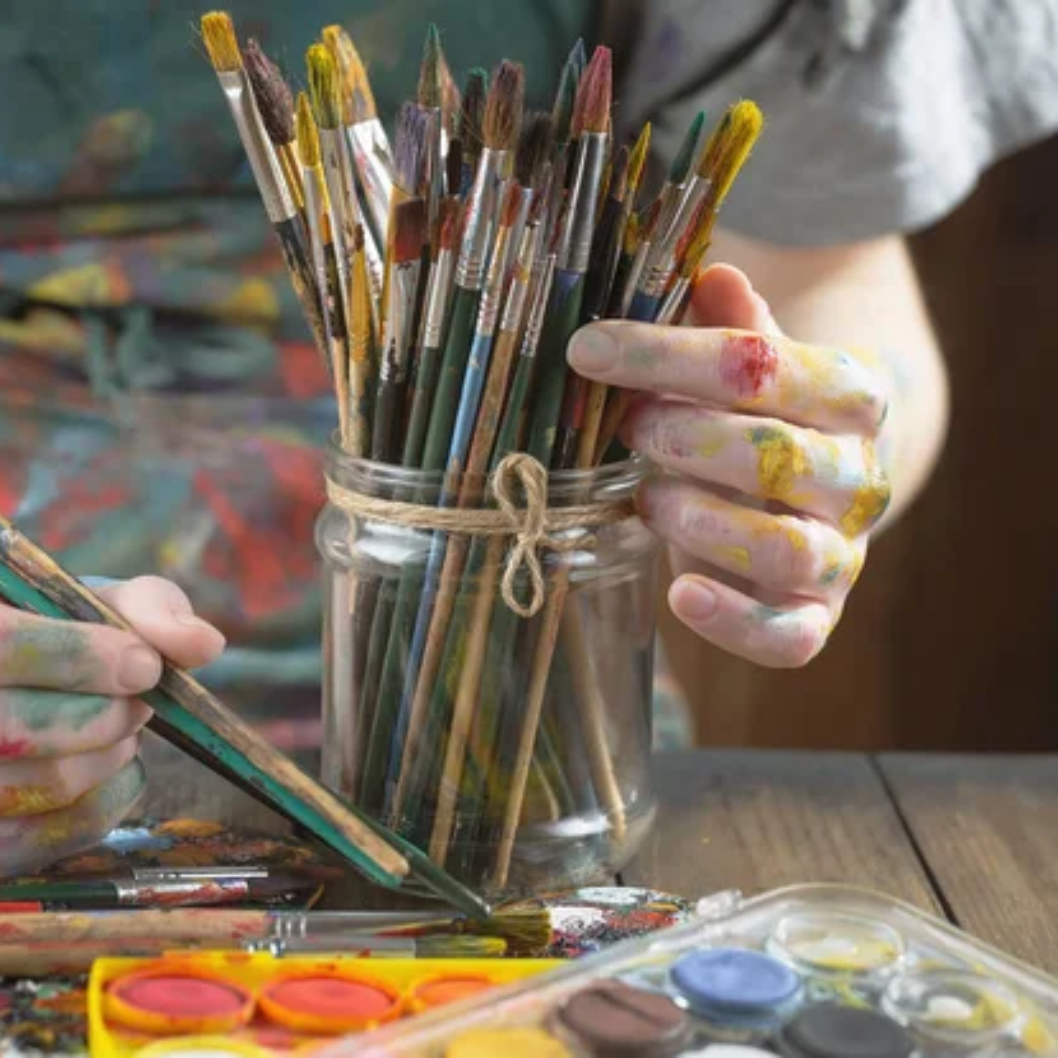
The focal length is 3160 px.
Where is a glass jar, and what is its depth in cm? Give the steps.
Location: (490, 674)
Opposite edges: (424, 475), (562, 883)
Size in the image = sqrt((562 - 424)**2 + (883 - 475)**2) = 431 px
Real size ~ 11.6 cm
Distance = focal length * real size / size in the image = 3160 * 11.6 / 431 = 85.0 cm
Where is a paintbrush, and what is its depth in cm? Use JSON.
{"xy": [62, 926], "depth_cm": 78.7}
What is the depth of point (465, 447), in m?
0.82
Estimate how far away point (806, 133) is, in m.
1.15
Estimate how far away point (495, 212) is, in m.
0.80
